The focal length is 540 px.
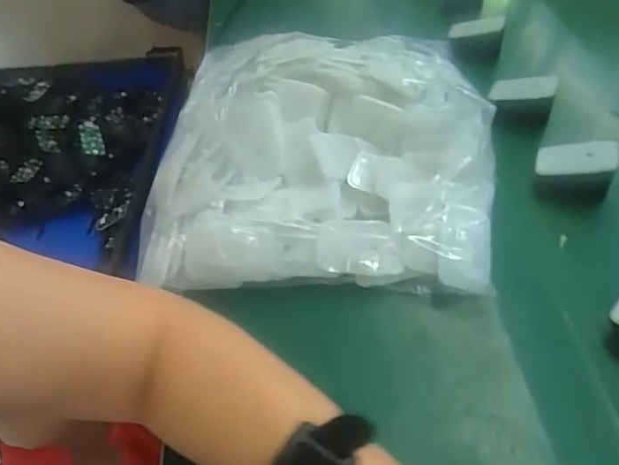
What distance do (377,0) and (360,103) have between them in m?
0.67

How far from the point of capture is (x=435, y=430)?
0.35 metres

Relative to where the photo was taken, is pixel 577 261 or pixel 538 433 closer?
pixel 538 433

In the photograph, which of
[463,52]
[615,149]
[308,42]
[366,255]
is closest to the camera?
[366,255]

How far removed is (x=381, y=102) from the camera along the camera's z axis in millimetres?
478

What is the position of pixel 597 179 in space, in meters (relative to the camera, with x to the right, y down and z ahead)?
(0.253, -0.046, 0.465)

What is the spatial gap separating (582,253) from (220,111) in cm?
32.7

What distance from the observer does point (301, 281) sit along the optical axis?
0.43 m

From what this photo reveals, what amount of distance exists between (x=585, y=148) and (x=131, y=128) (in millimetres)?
664

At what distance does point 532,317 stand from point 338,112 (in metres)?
0.24

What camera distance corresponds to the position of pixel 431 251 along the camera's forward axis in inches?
16.29

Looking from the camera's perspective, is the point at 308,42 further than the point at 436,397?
Yes

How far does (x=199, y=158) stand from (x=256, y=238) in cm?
8.9

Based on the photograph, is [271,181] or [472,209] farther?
[271,181]

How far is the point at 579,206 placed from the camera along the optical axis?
46.4 cm

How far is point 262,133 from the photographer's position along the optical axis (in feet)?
1.55

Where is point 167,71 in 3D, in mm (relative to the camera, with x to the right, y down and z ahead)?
(-242, -274, 920)

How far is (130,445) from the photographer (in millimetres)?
903

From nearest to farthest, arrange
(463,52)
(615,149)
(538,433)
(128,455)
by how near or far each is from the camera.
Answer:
(538,433), (615,149), (463,52), (128,455)

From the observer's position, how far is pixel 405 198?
434mm

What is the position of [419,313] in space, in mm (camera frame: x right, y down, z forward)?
(86, 63, 414)

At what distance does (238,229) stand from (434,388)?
0.19m

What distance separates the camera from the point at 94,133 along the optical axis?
0.81 m
